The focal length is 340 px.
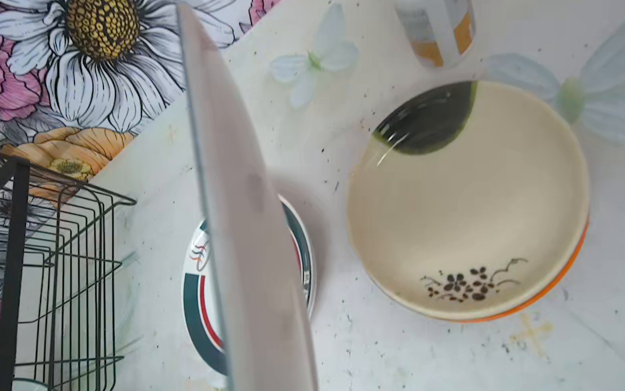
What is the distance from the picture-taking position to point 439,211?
24.8cm

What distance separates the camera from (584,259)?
0.218 metres

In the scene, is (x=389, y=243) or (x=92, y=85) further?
(x=92, y=85)

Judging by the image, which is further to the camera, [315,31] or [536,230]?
[315,31]

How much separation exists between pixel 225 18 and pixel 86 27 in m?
0.166

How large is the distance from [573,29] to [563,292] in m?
0.177

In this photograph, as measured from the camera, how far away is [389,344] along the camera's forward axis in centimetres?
26.7

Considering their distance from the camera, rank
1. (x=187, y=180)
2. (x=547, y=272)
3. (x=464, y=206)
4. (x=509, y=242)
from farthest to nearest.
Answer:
(x=187, y=180) → (x=464, y=206) → (x=509, y=242) → (x=547, y=272)

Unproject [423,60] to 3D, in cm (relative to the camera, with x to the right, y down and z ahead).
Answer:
(9.4, -10.6, 30.0)

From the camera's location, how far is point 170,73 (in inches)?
19.61

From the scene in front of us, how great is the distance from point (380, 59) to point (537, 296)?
239 millimetres

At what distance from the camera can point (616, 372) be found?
19.6cm

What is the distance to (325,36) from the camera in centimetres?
38.9

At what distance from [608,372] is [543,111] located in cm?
15.2

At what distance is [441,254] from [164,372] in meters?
0.357

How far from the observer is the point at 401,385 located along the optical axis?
25.5 centimetres

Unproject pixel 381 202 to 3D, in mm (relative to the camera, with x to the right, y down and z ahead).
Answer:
(55, 7, 271)

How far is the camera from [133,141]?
22.22 inches

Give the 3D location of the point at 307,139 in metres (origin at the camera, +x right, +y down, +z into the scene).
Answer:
(-0.007, -0.054, 0.367)

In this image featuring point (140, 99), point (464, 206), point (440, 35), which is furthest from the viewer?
point (140, 99)

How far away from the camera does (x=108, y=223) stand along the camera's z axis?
548 millimetres

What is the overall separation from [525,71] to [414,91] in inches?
3.30

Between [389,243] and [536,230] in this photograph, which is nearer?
[536,230]
